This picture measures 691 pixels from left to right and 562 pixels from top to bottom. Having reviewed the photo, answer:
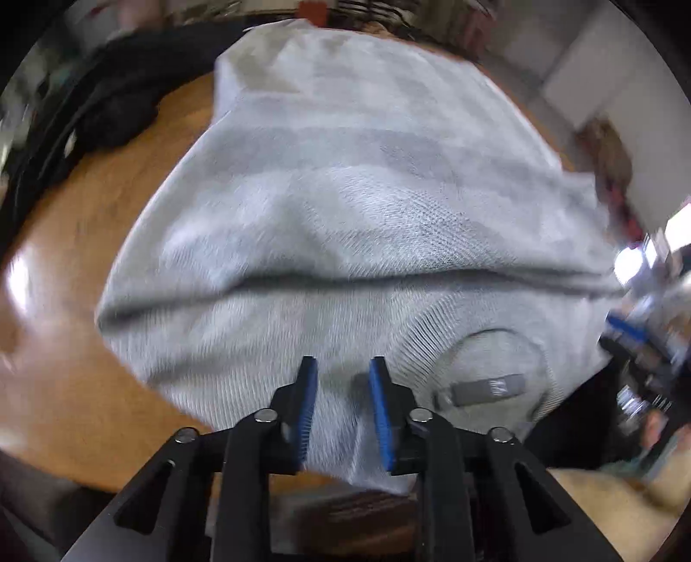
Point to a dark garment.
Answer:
[108,108]

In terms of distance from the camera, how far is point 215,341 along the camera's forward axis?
0.143 metres

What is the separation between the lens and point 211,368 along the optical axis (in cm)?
14.2

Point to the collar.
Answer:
[496,380]

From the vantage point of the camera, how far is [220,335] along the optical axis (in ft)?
0.474
